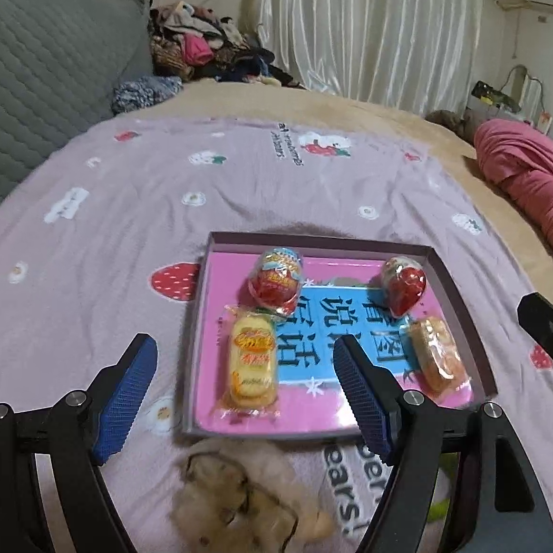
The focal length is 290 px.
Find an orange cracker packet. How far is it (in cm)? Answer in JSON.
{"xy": [438, 358], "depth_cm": 23.3}
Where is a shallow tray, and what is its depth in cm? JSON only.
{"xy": [319, 239], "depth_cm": 35.5}
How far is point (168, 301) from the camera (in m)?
0.303
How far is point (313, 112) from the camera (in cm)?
94.1
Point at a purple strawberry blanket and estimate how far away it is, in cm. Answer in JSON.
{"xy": [100, 239], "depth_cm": 35.8}
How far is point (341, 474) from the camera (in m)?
0.185
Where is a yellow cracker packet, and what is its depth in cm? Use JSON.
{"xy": [253, 363], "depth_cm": 23.0}
